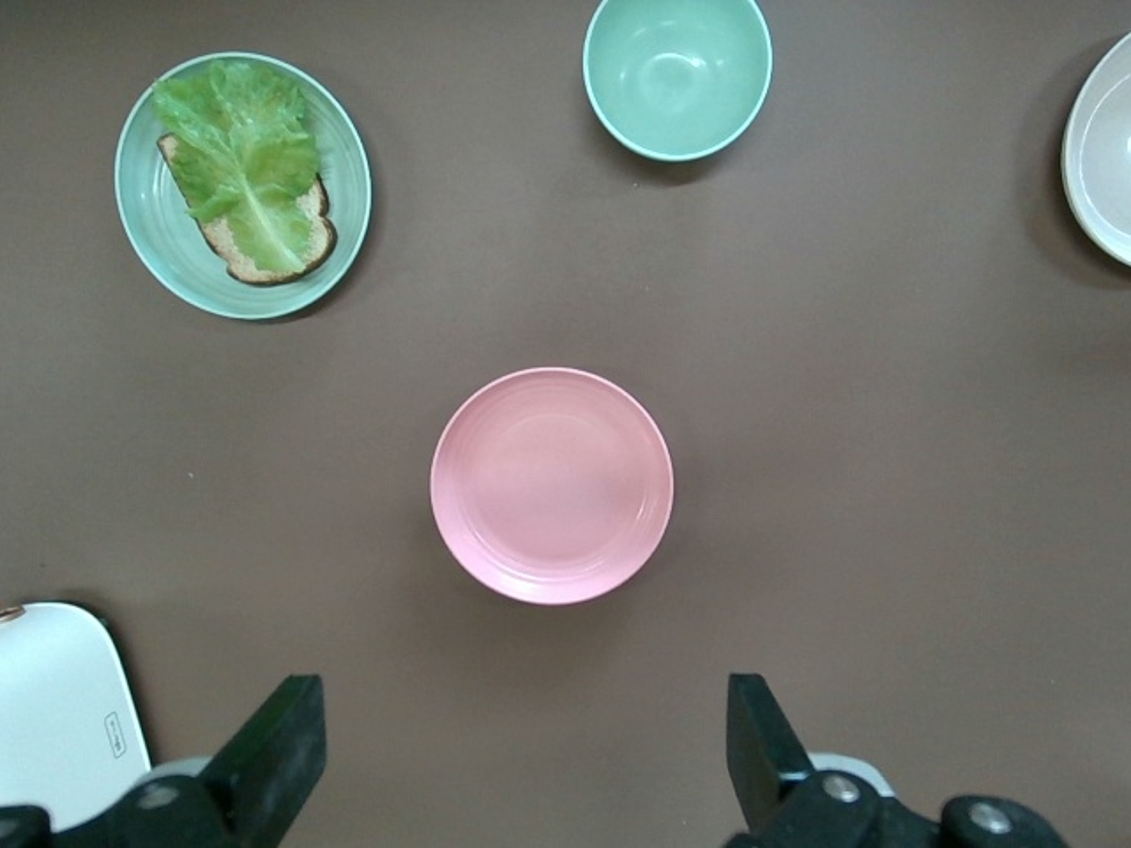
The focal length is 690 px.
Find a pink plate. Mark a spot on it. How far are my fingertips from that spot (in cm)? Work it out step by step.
Where the fingertips would meet: pixel (528, 690), depth ≈ 16.4 cm
Pink plate: pixel (552, 467), depth ≈ 57.7 cm
Ahead = object depth − fingertip depth = 57.7 − 16.4 = 41.3 cm
Right of the fingertips ≈ -0.5 cm
Down from the fingertips ≈ -3.2 cm
Total distance = √(ahead² + right² + down²) = √(41.3² + (-0.5)² + (-3.2)²) = 41.4 cm
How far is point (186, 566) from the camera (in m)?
0.596
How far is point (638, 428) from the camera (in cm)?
56.0
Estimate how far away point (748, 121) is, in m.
0.490
